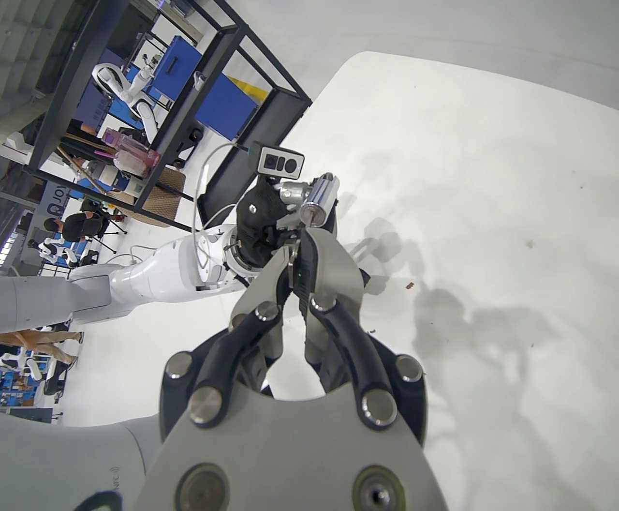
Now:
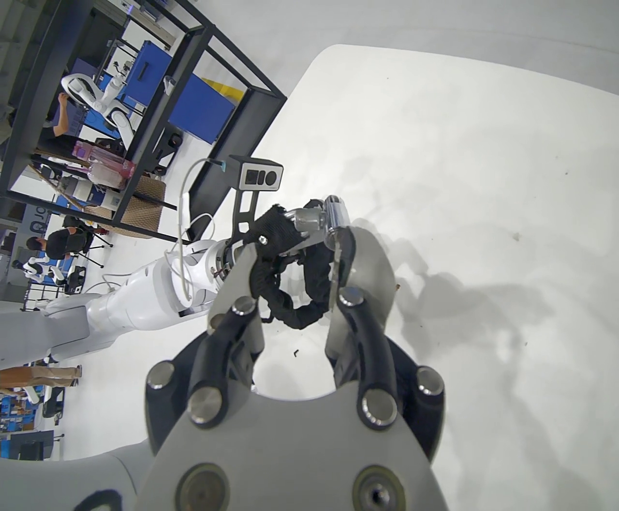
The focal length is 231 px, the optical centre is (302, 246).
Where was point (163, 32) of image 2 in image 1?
[191, 28]
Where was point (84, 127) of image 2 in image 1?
[108, 116]
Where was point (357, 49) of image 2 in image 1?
[385, 57]
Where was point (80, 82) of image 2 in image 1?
[109, 71]
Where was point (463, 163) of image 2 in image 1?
[481, 172]
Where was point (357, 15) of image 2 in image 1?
[384, 23]
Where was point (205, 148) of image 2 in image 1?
[224, 144]
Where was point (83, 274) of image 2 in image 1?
[95, 258]
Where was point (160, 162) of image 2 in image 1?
[180, 155]
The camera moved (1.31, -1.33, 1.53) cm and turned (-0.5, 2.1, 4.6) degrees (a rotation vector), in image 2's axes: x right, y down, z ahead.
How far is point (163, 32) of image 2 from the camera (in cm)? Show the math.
Same point in image 1: (191, 28)
Lens distortion: too large to triangulate
Depth ~ 378.2 cm
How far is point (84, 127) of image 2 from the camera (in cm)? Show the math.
Same point in image 1: (108, 116)
Lens distortion: too large to triangulate
Depth ~ 360.5 cm
